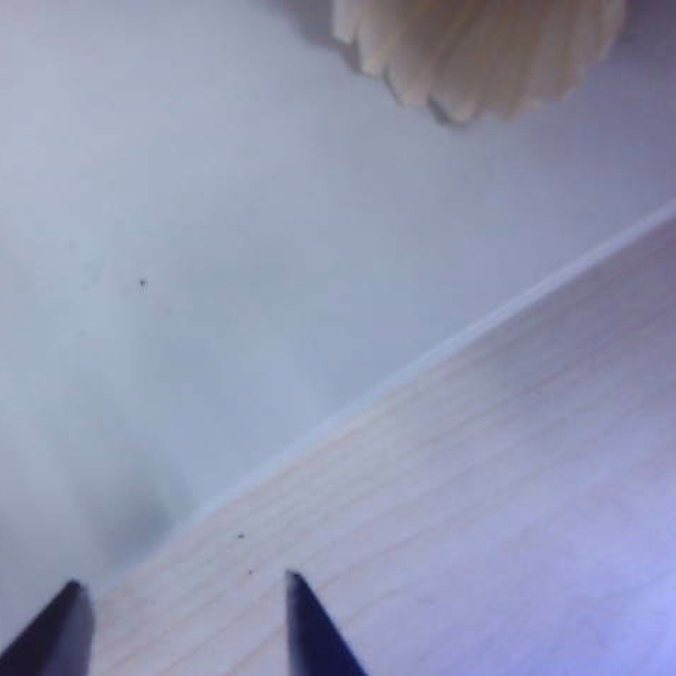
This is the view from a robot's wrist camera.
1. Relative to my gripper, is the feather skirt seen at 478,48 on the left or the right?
For alignment with the feather skirt seen at 478,48, the direction of travel is right.
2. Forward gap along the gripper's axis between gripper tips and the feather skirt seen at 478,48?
Moving straight along its axis, the tool tip reaches the level of the feather skirt seen at 478,48 after 10.6 centimetres.
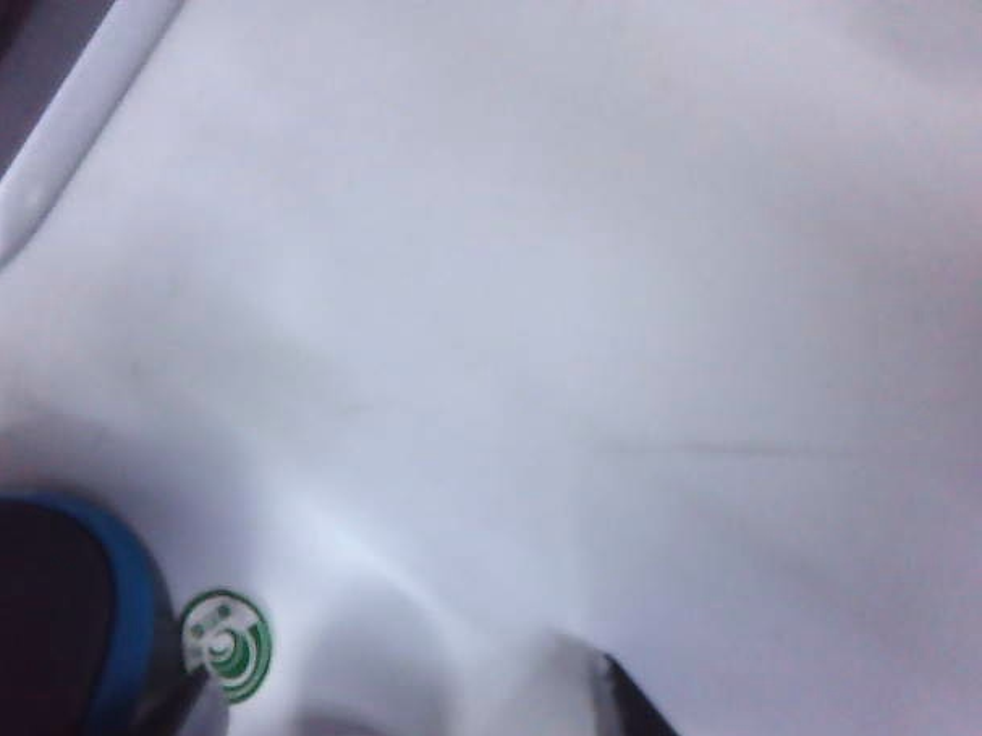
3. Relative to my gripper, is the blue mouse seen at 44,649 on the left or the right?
For alignment with the blue mouse seen at 44,649, the direction of travel is left.
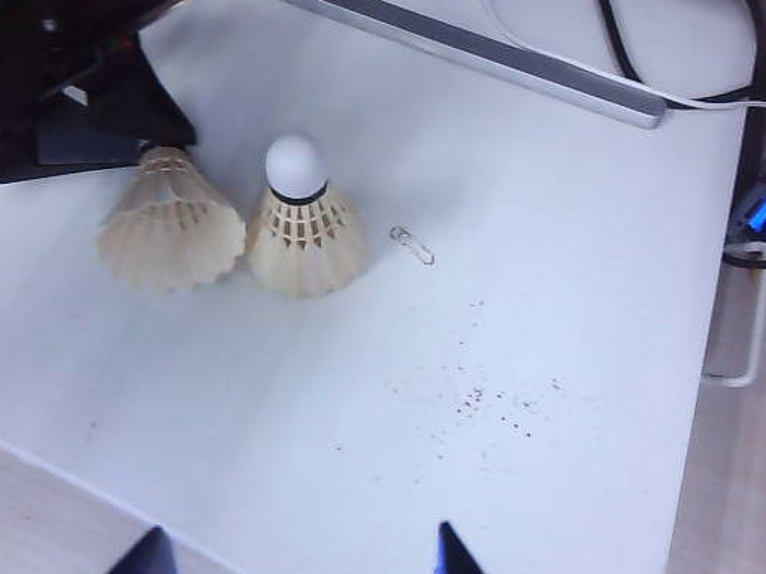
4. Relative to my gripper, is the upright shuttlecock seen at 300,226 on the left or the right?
For alignment with the upright shuttlecock seen at 300,226, the direction of travel is left.
